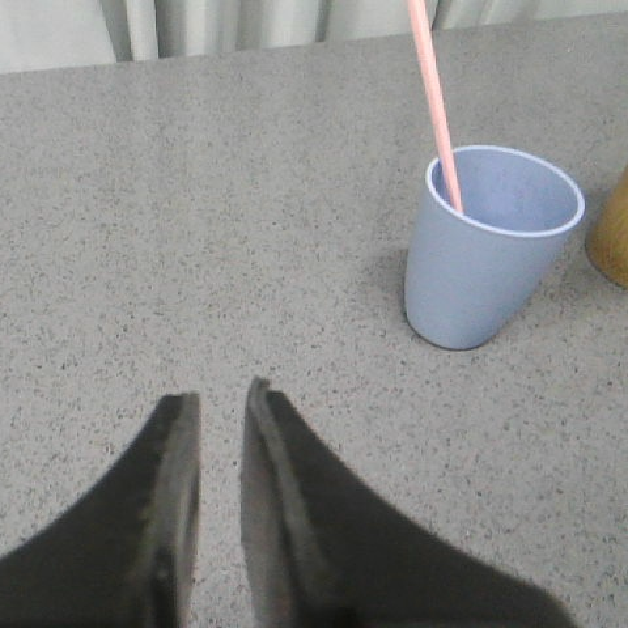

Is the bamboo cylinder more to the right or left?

right

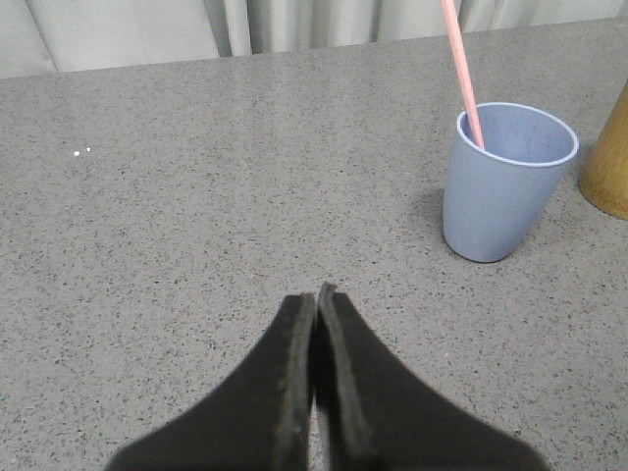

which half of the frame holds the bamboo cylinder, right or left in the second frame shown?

right

